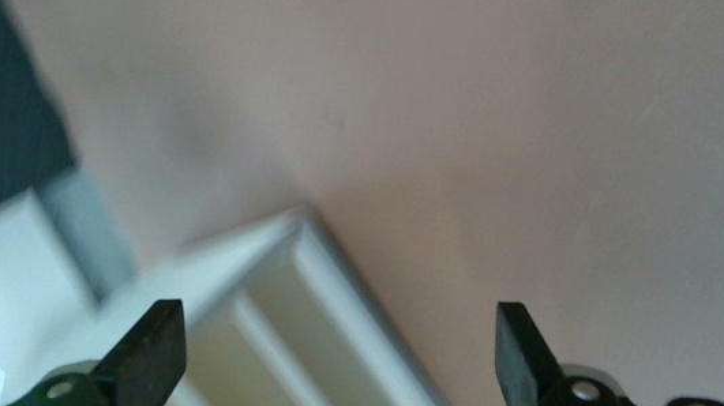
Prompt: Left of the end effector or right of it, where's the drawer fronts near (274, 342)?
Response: left

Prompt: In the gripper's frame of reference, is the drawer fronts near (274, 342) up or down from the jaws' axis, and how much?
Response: 0.115 meters down

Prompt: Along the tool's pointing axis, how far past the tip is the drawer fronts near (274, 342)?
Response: 0.218 meters

